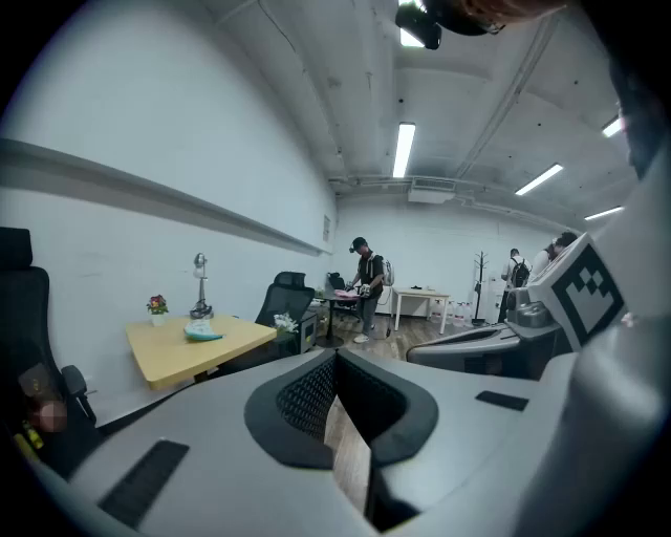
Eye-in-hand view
The camera sees the spot at pixel [382, 334] at a depth of 2.62 metres.
The spot at pixel [382, 334] and the spot at pixel [353, 307] are 1.06 metres apart.
Along the camera's viewing axis, the spot at pixel [469, 240] is 3.26 metres out.
The range from the camera to the spot at pixel [256, 132] is 1.20 metres.
